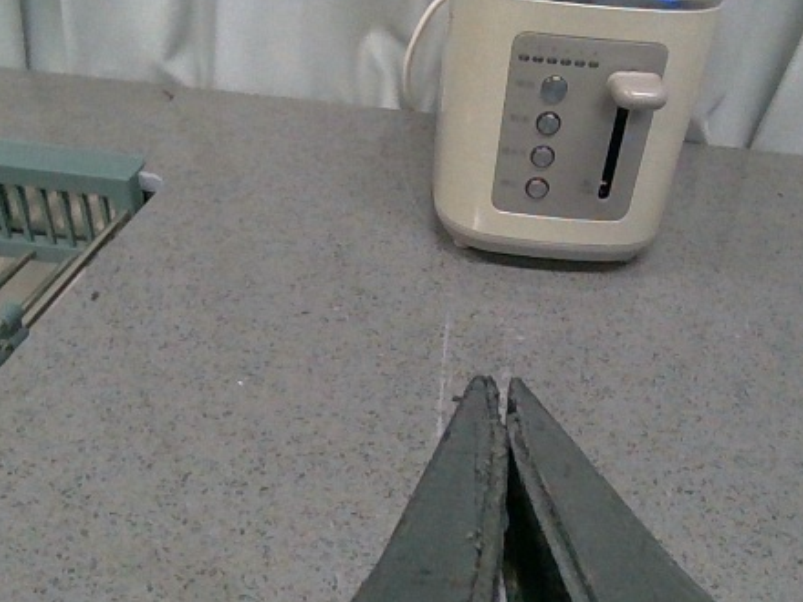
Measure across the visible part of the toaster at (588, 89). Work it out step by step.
Real size ≈ 14.5 cm
Endpoints: (443, 76), (694, 99)
Size in pixels = √((694 - 443)² + (99 - 76)²) = 252 px
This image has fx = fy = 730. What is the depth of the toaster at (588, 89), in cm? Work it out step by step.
Distance from the camera = focal length × real size / size in pixels = 730 × 14.5 / 252 = 42.0 cm
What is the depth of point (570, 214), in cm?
44.9
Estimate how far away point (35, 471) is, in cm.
32.1
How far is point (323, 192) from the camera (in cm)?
56.0
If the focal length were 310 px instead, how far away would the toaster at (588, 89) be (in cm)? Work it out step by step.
Distance from the camera = focal length × real size / size in pixels = 310 × 14.5 / 252 = 17.8 cm
